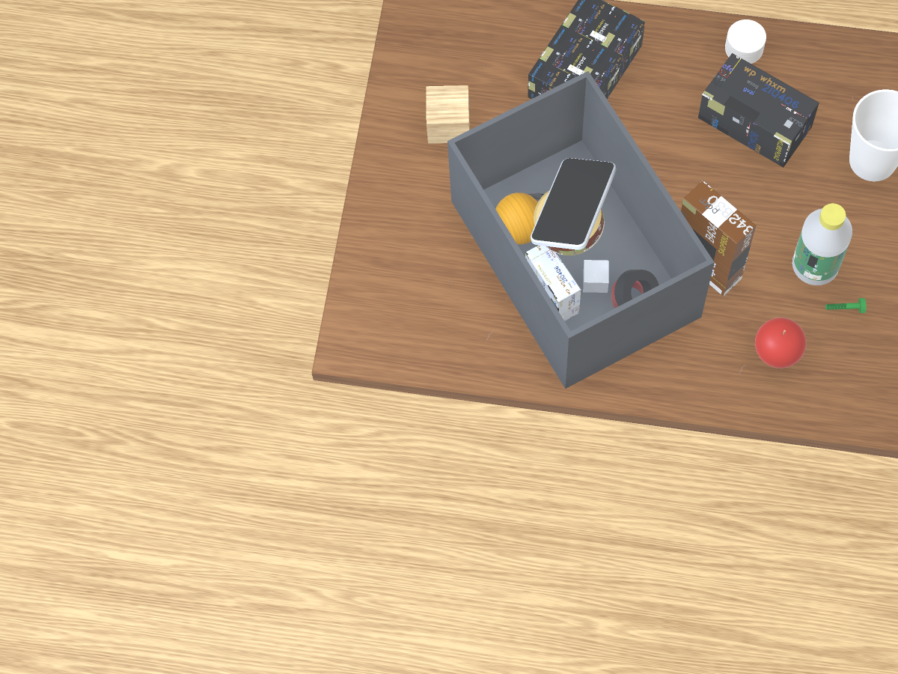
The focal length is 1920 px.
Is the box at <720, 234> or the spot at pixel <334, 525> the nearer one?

box at <720, 234>

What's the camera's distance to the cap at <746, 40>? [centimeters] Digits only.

256

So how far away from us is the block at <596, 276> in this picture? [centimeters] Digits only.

243

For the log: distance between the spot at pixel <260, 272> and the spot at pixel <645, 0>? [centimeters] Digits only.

92

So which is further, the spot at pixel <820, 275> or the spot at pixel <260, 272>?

spot at pixel <260, 272>

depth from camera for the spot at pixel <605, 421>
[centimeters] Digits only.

339

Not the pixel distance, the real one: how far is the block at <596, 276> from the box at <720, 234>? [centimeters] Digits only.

19

